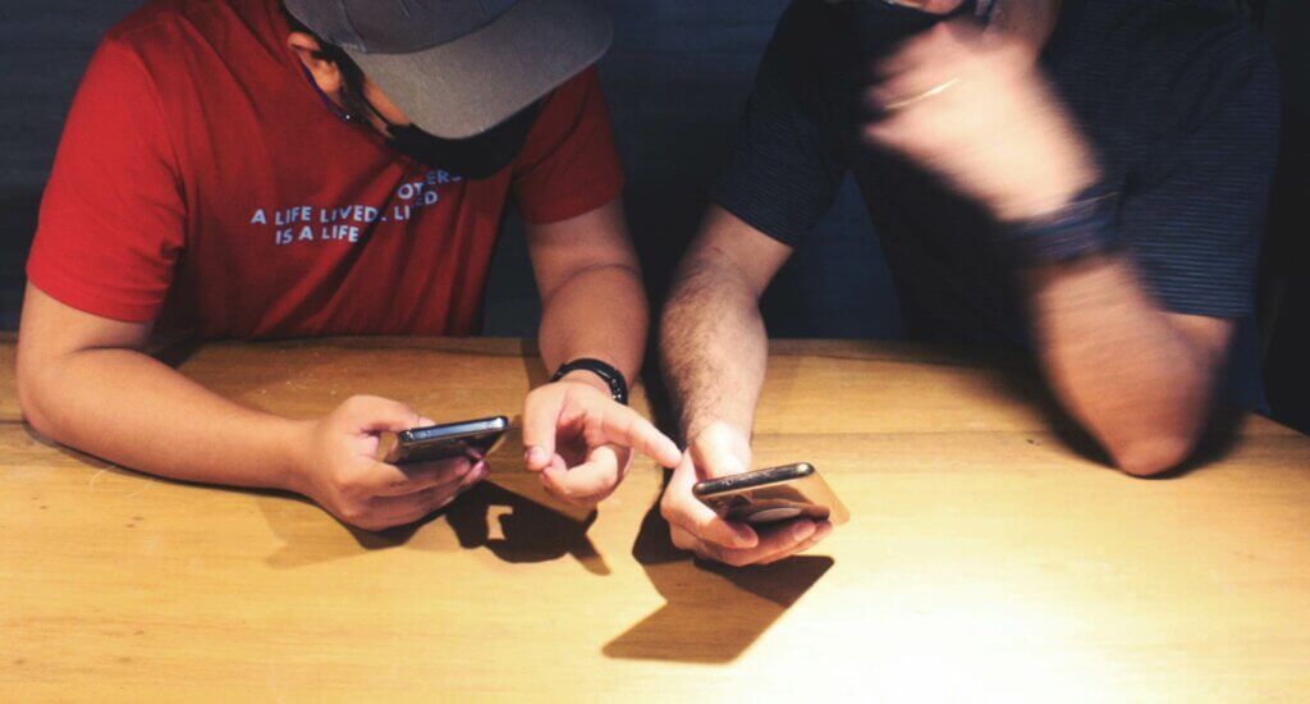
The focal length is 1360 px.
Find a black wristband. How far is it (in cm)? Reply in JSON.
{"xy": [1067, 231], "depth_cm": 109.4}
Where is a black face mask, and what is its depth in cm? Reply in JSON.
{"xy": [467, 149], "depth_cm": 110.9}
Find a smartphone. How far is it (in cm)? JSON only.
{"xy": [773, 496], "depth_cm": 91.0}
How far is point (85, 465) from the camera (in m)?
1.067
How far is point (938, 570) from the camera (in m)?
0.965
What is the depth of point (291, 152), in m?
1.164
